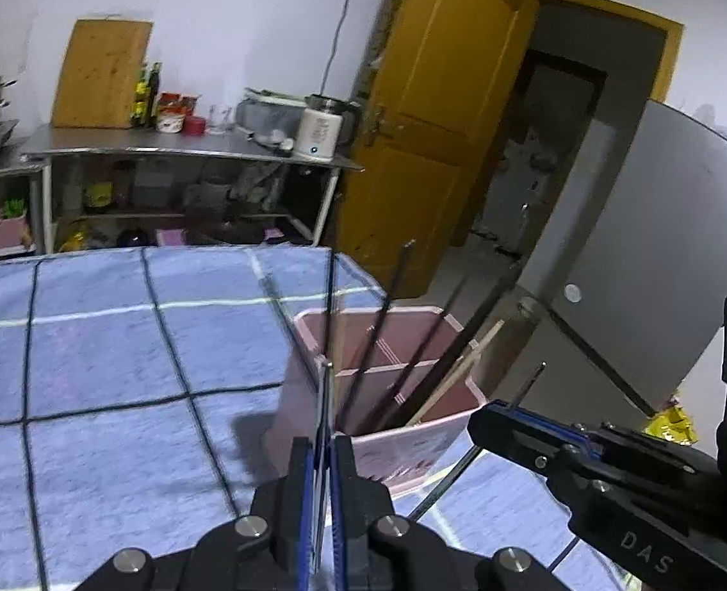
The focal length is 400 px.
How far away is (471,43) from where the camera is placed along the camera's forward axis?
1.476 meters

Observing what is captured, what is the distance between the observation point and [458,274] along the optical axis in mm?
2931

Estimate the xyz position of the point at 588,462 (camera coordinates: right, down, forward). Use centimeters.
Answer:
(8.5, 5.8, 11.9)

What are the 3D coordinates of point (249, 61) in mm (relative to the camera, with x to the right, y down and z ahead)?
(-434, -987, 1383)

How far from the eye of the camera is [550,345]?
3.768 feet

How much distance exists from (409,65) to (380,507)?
166.4cm

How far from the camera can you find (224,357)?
398mm

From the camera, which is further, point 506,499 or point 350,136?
point 350,136

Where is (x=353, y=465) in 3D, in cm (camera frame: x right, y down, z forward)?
(-0.2, 4.5, 9.8)

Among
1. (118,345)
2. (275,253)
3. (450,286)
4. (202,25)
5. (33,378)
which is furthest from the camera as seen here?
(450,286)

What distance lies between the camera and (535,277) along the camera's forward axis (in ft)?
9.717

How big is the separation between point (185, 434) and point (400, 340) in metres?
0.207

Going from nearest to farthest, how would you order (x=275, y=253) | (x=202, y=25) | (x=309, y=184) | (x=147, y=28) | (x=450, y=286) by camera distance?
(x=275, y=253), (x=147, y=28), (x=202, y=25), (x=309, y=184), (x=450, y=286)

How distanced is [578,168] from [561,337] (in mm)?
2074

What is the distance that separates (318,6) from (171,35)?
0.636 m

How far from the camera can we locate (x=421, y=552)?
2.55 inches

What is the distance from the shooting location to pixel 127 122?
1.166 m

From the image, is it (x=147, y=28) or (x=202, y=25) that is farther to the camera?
(x=202, y=25)

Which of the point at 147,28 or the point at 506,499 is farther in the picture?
the point at 147,28

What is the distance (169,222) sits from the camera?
1413 millimetres

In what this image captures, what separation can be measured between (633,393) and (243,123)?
1.680m

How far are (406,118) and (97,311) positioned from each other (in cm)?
147.7

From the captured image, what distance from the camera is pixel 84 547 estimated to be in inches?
7.13
